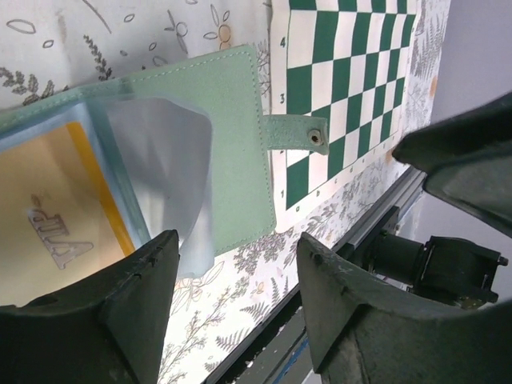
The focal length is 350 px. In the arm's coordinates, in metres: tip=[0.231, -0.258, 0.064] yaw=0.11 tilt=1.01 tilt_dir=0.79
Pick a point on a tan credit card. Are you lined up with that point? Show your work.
Tan credit card: at (22, 214)
Spot straight below the gripper: (201, 227)
Gap right in the image ≈ -0.064 m
Gap up in the image ≈ 0.019 m
Image right, in the arm's axes = (cos(yaw), sin(yaw)) = (cos(0.11), sin(0.11)) = (0.994, 0.110)
Image up, in the arm's axes = (-sin(yaw), cos(yaw)) = (-0.110, 0.994)
Move = gap right * image right + gap up * image up = -0.064 * (0.994, 0.110) + 0.019 * (-0.110, 0.994) = (-0.066, 0.012) m
Target = tip + move = (0.231, -0.258) + (-0.066, 0.012) = (0.165, -0.246) m
Length of the move = sqrt((-0.066)^2 + 0.012^2) = 0.067 m
Lined up (within 0.02 m)? 0.067 >= 0.02, so no
